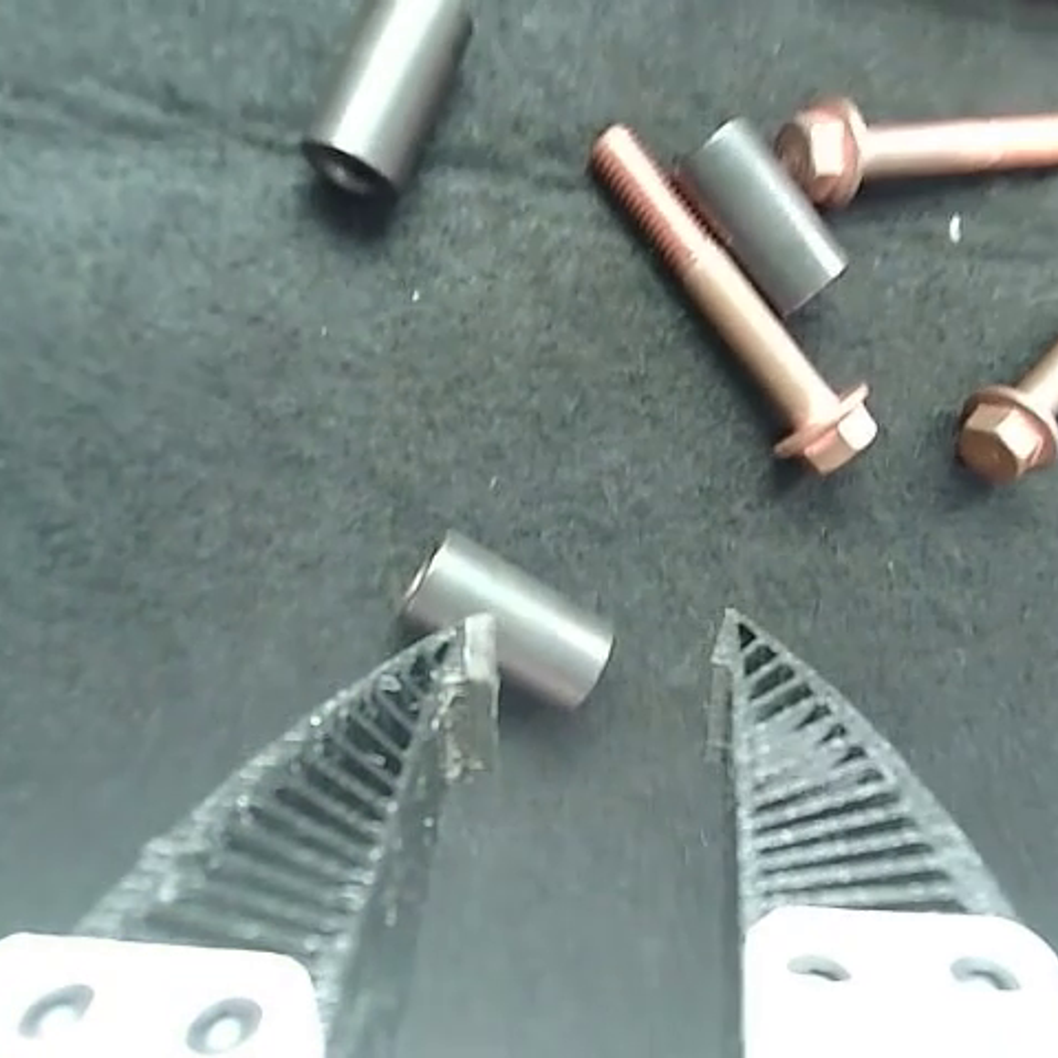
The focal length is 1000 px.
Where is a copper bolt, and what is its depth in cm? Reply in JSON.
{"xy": [836, 428], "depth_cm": 17.6}
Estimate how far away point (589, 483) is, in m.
0.183
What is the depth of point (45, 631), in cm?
16.0
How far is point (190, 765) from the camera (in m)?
0.164
